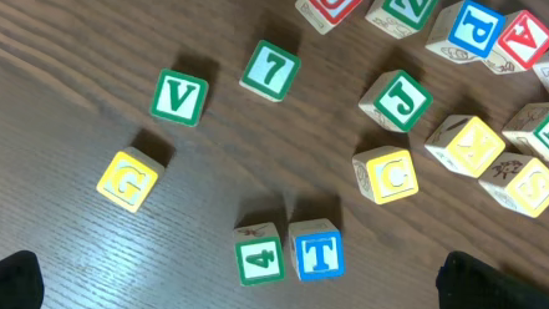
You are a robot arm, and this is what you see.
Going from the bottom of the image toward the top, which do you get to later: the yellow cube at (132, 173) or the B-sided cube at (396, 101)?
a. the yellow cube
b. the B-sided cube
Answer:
b
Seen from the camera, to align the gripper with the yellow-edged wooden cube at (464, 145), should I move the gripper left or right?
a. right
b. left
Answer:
a
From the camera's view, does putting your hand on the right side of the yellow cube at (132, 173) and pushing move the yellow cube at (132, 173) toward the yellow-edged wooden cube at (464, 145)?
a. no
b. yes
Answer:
a
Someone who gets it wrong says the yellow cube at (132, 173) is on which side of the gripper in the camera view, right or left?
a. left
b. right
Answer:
b
